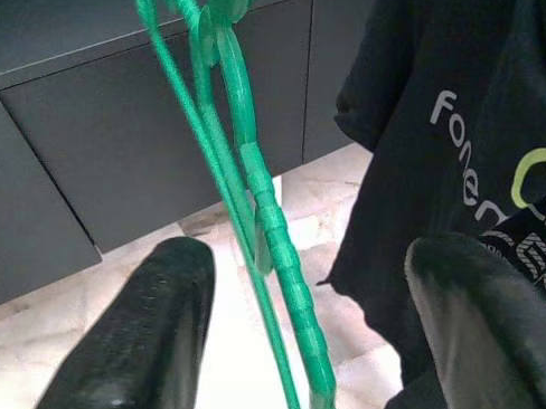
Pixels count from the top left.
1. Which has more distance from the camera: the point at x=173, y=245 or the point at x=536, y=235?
The point at x=536, y=235
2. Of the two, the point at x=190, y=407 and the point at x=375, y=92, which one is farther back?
The point at x=375, y=92
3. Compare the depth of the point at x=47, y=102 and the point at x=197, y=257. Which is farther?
The point at x=47, y=102
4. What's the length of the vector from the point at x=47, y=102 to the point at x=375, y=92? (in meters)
0.337 meters
